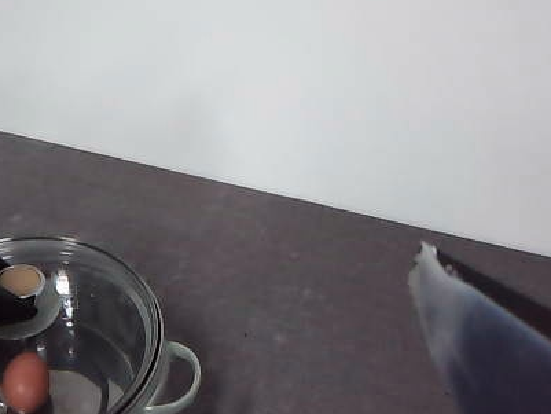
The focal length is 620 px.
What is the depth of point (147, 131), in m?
0.981
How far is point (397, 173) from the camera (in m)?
0.878
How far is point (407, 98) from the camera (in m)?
0.821
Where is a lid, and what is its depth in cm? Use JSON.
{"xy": [99, 347], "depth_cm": 61.5}
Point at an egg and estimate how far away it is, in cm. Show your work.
Position in the image: (26, 376)
Endpoints: (2, 383), (48, 383)
Size in the image = 48 - 2 = 46 px
Physical size ≈ 3.9 cm
Distance = focal length · physical size / size in the image = 620 · 3.9 / 46 = 52.6 cm
